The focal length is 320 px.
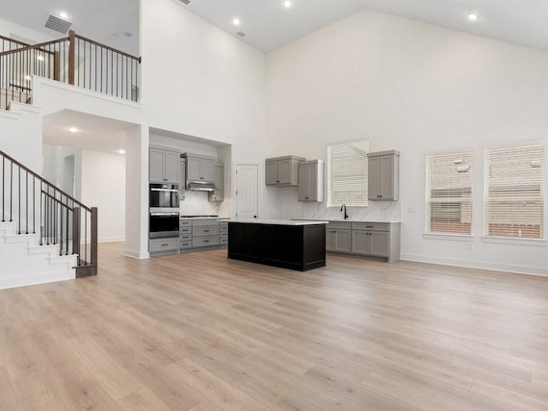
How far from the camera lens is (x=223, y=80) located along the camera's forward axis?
8.76 meters

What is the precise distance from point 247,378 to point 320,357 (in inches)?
23.0

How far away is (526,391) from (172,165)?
750 cm

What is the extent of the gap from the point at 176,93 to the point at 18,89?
4130mm

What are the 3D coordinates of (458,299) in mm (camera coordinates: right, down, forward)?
(2289, 1167, 3821)

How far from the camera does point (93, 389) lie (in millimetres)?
1965

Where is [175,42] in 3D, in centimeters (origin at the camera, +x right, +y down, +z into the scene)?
(-234, -390, 763)

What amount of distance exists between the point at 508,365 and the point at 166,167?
7240mm

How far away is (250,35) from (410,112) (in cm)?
506

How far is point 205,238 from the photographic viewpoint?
839cm

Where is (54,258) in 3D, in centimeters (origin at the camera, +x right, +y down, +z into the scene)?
(-333, 80, 490)

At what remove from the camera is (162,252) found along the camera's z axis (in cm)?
753

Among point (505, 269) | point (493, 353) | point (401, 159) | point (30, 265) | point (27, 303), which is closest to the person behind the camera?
point (493, 353)

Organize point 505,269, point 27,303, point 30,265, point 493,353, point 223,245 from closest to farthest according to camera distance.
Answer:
point 493,353, point 27,303, point 30,265, point 505,269, point 223,245

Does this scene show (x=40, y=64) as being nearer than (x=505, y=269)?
No

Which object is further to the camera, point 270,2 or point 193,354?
point 270,2

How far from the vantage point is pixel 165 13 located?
24.3ft

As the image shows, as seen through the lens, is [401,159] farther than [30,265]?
Yes

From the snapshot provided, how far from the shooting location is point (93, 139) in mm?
8378

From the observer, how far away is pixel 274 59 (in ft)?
31.9

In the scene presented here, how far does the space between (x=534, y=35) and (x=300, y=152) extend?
5.36m

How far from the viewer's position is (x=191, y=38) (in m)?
7.94

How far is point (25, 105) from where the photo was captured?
5586 mm
